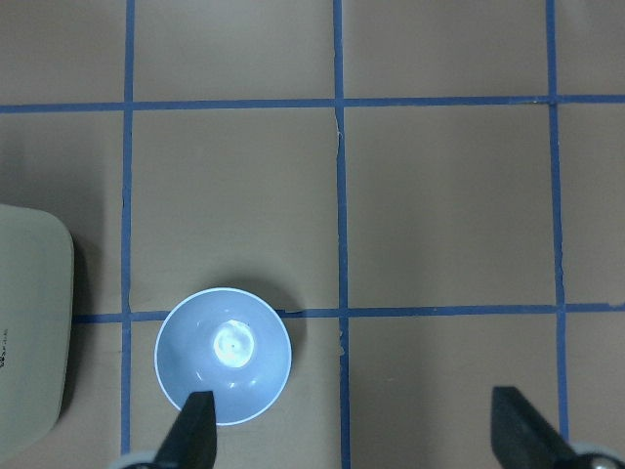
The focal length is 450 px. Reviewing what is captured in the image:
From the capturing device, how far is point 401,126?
0.513 m

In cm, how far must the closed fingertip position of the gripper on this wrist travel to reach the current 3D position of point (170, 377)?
34.8

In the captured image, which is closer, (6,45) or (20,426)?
(20,426)

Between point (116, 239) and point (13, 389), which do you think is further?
point (116, 239)

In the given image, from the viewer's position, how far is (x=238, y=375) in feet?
1.624

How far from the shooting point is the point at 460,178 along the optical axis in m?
0.510

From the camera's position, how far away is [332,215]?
508 mm

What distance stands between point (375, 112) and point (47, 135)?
1.224ft

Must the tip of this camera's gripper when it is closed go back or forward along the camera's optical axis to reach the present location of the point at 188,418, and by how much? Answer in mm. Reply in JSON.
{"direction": "back", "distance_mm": 34}

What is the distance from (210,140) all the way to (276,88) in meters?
0.096

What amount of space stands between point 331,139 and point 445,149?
130 mm

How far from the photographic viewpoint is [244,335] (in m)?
0.500

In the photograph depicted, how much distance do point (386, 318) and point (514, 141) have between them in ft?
0.809

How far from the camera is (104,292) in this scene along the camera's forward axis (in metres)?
0.504

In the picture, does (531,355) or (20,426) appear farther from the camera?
(531,355)

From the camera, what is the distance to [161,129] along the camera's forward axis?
0.513 meters

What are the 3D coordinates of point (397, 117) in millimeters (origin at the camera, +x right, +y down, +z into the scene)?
(94, -135, 514)

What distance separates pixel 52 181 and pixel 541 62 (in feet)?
1.877

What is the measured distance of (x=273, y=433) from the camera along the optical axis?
0.498 meters

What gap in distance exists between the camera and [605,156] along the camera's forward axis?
0.512m

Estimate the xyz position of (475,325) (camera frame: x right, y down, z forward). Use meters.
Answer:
(0.177, 0.099, 0.501)

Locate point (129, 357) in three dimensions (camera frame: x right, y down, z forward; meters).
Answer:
(-0.206, 0.134, 0.501)

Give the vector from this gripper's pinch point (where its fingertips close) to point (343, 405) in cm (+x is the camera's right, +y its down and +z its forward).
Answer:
(1.9, 12.9, 33.8)

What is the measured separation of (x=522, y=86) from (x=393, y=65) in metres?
0.150

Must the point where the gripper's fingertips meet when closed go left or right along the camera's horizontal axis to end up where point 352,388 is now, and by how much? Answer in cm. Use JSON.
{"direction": "right", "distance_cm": 2.8}
